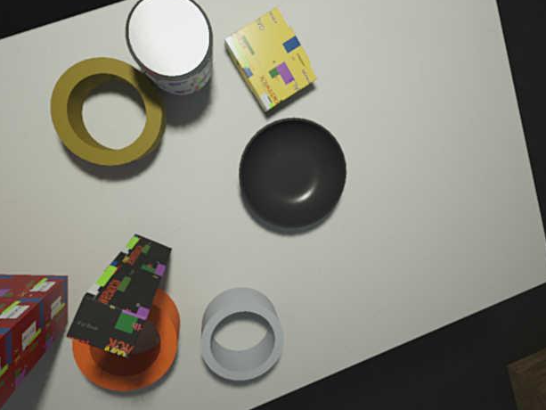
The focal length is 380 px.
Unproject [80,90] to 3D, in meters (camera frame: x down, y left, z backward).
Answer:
(-0.119, 0.199, -0.399)

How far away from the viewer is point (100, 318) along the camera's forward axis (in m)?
0.275

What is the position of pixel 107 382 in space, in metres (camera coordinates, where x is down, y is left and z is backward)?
(0.199, 0.185, -0.431)

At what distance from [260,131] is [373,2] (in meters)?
0.210

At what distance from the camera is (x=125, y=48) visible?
0.423 m

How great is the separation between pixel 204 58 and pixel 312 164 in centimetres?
19.2

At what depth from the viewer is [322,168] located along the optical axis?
0.471 metres

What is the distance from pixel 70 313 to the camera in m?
0.460

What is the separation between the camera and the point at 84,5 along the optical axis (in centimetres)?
113.4

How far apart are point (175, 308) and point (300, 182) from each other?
217 mm

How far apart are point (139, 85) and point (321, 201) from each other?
9.45 inches

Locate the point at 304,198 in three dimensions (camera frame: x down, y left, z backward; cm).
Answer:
(-0.8, -3.9, -47.6)

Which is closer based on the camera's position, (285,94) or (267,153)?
(285,94)

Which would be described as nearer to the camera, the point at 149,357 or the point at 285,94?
the point at 285,94

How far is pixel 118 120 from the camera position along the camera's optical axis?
1.424 ft

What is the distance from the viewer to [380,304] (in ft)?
1.715

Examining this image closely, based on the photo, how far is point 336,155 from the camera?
17.92 inches

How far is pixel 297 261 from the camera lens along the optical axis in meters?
0.494

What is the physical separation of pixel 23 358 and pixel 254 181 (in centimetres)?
28.5

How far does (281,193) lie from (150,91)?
0.187 meters
